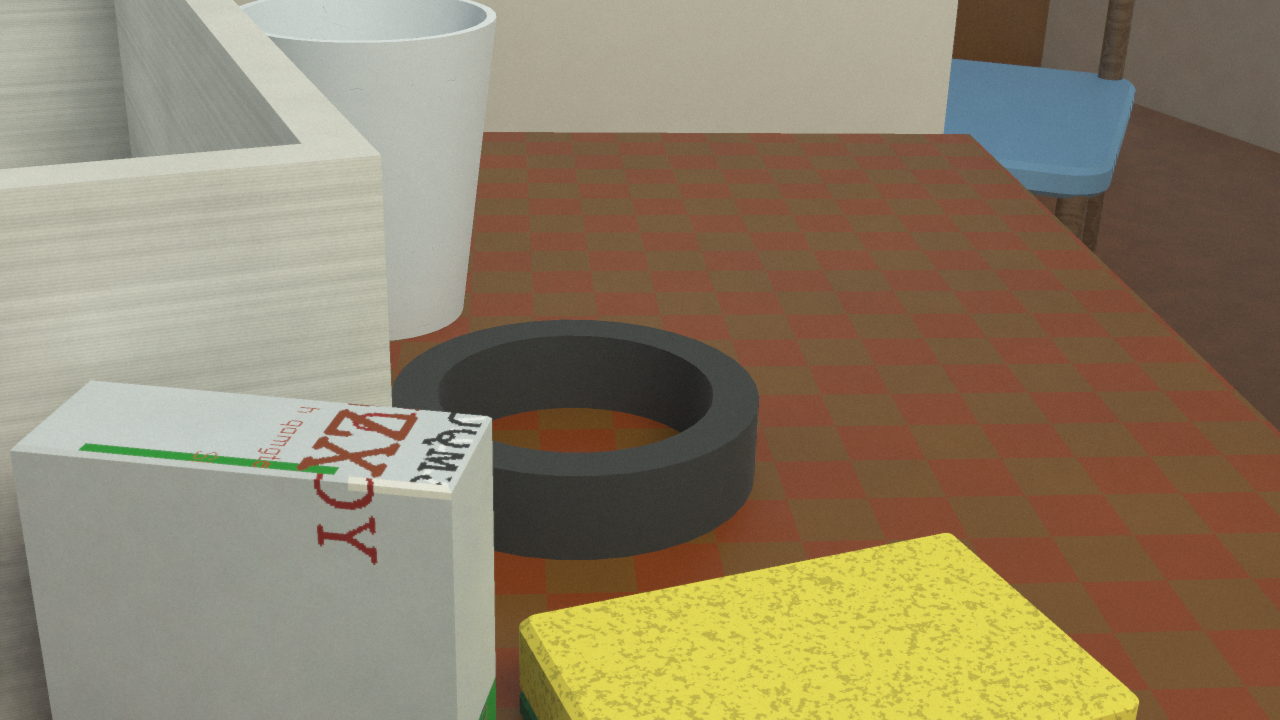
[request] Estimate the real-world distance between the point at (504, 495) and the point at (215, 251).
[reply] approx 4.8 inches
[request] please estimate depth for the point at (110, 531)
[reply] The point at (110, 531) sits about 9.9 inches away.
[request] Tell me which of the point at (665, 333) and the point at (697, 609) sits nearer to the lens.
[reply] The point at (697, 609) sits closer.
